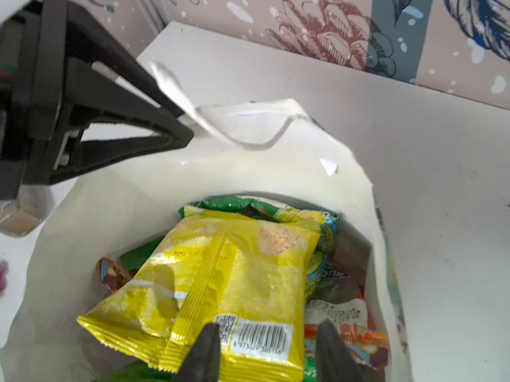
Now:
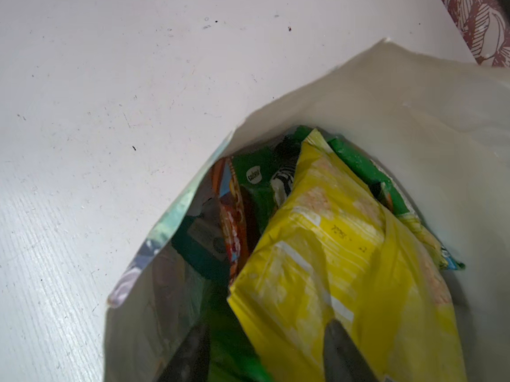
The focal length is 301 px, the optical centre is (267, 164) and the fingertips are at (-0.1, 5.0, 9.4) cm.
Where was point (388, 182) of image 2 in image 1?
[254, 200]
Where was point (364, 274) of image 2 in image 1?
[199, 266]
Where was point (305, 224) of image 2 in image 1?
[154, 262]
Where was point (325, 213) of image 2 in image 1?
[168, 249]
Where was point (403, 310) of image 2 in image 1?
[231, 270]
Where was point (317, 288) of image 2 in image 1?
[156, 291]
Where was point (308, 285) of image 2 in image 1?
[148, 293]
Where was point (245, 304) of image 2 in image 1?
[93, 321]
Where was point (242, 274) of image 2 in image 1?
[96, 307]
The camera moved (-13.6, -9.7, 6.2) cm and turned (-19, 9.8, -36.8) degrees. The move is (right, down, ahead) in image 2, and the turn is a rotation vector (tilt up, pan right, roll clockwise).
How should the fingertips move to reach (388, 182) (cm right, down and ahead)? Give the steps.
In image 1: (254, 200)
Lens distortion: small
Without the rotation = (254, 200) rotated by (19, -9.8, 36.8) degrees = (216, 73)
Parallax in x = 216 − 388 = -172 px
Pixels from centre = 216 − 267 = -51 px
Depth = (focal length × move right − pixels from centre × move ahead) ÷ parallax = (301 × (-13.6) − (-51) × 6.2) ÷ (-172) = (-4093.6 − (-316.2)) ÷ (-172) = -3777.4 ÷ (-172) = 22.0 cm
Right of the camera = (x − centre x) × depth ÷ focal length = (388 − 267) × 22.0 ÷ 301 = 8.8 cm
Down from the camera = (y − centre y) × depth ÷ focal length = (182 − 164) × 22.0 ÷ 301 = 1.3 cm
From the fingertips = (right, down, depth) − fingertips = (8.8, 1.3, 22.0) − (-0.1, 5.0, 9.4) = (8.9, -3.7, 12.6) cm
Between the fingers? no
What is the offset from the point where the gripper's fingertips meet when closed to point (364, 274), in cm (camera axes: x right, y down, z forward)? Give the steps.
In image 1: (199, 266)
Lens distortion: small
Without the rotation = (199, 266) rotated by (19, -9.8, 36.8) degrees = (129, 93)
Parallax in x = 129 − 364 = -235 px
Pixels from centre = 129 − 267 = -138 px
Depth = (focal length × move right − pixels from centre × move ahead) ÷ parallax = (301 × (-13.6) − (-138) × 6.2) ÷ (-235) = (-4093.6 − (-855.6)) ÷ (-235) = -3238 ÷ (-235) = 13.8 cm
Right of the camera ≈ 4.4 cm
Down from the camera ≈ 4.7 cm
From the fingertips = (right, down, depth) − fingertips = (4.4, 4.7, 13.8) − (-0.1, 5.0, 9.4) = (4.5, -0.3, 4.4) cm
Between the fingers? no
